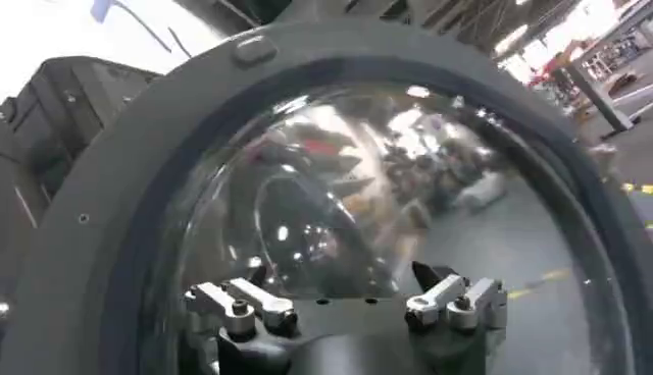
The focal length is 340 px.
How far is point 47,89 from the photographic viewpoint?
1.343 feet

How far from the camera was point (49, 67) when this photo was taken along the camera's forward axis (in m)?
0.416

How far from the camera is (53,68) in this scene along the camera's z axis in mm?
418

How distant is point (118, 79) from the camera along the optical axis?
480 millimetres

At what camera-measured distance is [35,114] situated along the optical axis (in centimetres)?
38.7

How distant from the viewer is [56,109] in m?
0.405
